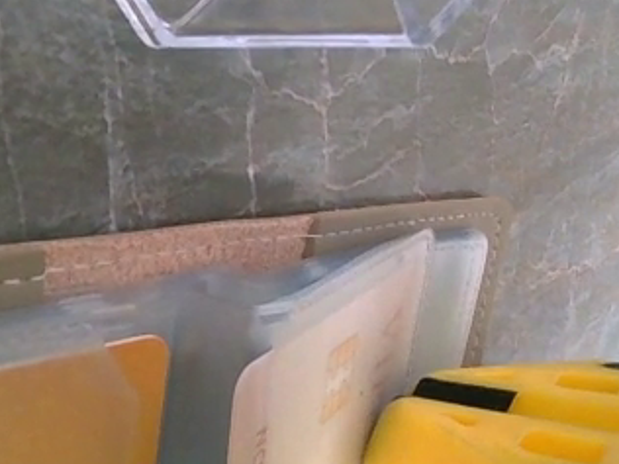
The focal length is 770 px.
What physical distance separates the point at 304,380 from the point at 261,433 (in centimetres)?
1.0

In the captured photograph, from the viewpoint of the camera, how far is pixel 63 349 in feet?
0.245

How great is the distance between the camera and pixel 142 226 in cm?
8.9

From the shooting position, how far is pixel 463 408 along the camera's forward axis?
11.9cm

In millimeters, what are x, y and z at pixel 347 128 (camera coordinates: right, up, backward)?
(5, 15, -113)

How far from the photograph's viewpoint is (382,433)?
4.81 inches

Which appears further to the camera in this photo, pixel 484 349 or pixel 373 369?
pixel 484 349

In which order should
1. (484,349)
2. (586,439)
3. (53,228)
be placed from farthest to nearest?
(484,349)
(586,439)
(53,228)

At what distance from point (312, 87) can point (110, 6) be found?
0.034 meters

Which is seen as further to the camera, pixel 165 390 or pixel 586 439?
pixel 586 439

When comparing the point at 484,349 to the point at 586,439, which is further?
the point at 484,349

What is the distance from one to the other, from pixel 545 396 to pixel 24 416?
86 mm

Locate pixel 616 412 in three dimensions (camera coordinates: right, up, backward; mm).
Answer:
(47, -28, -123)

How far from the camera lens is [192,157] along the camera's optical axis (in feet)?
0.302

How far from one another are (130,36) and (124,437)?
4.3 cm

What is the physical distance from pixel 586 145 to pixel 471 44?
0.198ft

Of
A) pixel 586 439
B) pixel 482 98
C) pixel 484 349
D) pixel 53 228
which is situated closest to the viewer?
pixel 53 228

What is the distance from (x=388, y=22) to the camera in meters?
0.113

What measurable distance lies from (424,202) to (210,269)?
4.9 centimetres

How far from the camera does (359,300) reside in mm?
111

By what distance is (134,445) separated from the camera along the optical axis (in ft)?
0.273

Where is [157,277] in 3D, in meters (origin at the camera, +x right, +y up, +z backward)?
(-0.018, -0.005, -0.091)

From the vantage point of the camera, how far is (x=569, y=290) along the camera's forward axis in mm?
198
